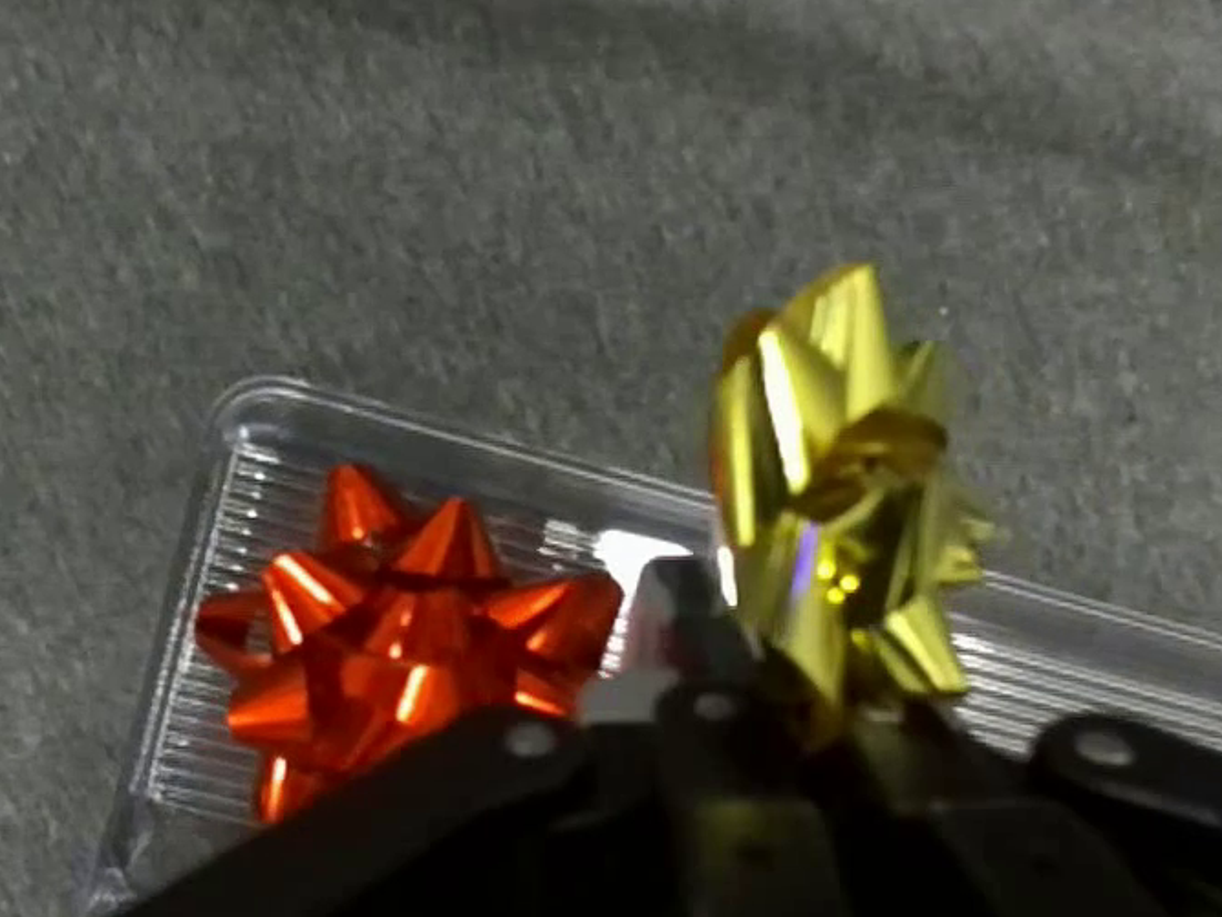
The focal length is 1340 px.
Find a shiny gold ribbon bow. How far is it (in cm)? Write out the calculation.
Location: (849, 522)
Opposite edges: (722, 537), (947, 474)
Apparent size = √((947 − 722)² + (537 − 474)²) = 234 px
Real size ≈ 2.3 cm
Depth = focal length × real size ÷ apparent size = 1340 × 2.3 ÷ 234 = 13.2 cm
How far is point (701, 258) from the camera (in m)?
0.225
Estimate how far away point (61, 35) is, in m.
0.209
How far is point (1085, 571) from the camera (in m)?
0.244
